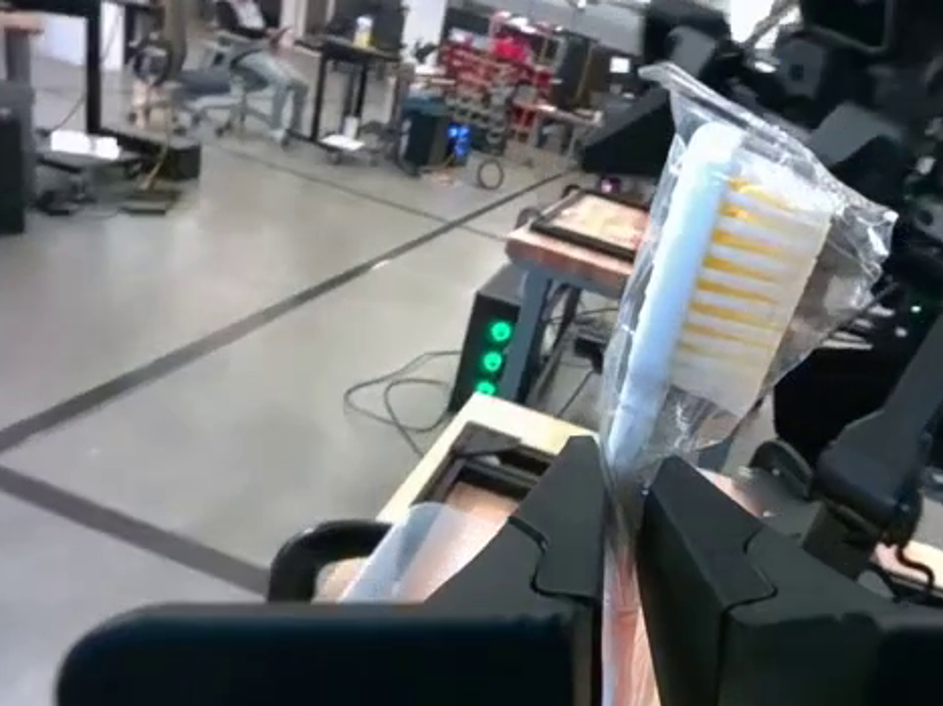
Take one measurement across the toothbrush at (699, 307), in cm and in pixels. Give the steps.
Actual span ≈ 2.0 cm
Edge pixels: (647, 291), (783, 334)
Span in pixels = √((783 − 647)² + (334 − 291)²) = 143 px
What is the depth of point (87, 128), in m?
3.62
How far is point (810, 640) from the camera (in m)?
0.04
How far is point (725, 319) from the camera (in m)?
0.09
